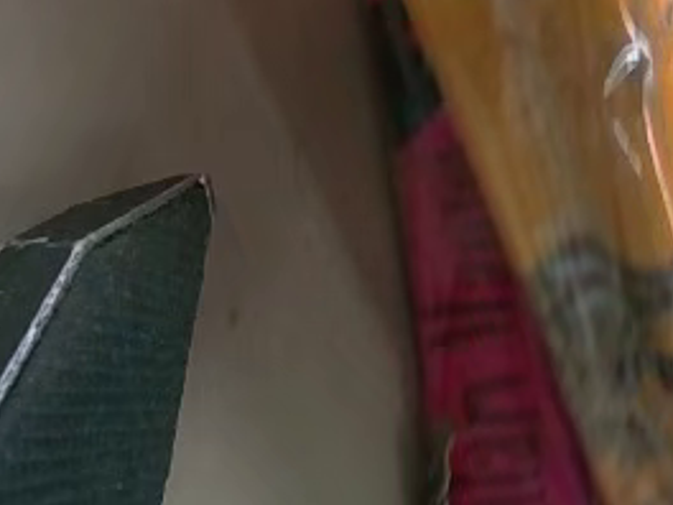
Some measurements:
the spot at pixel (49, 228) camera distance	81 millimetres
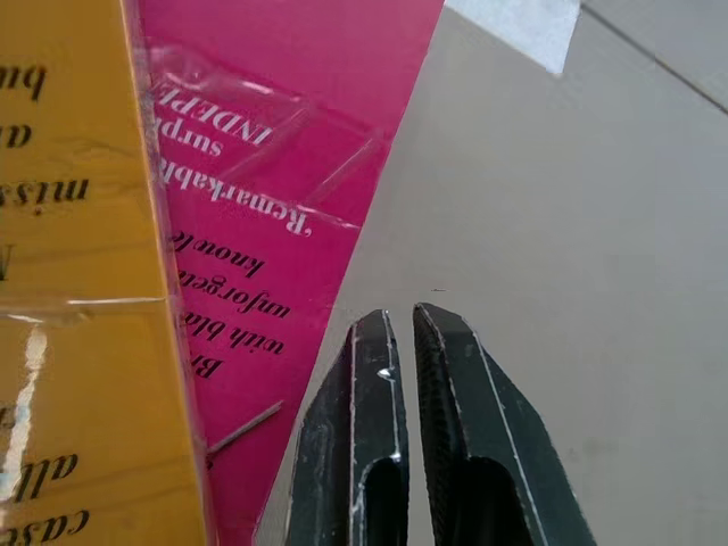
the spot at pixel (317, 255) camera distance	112 millimetres
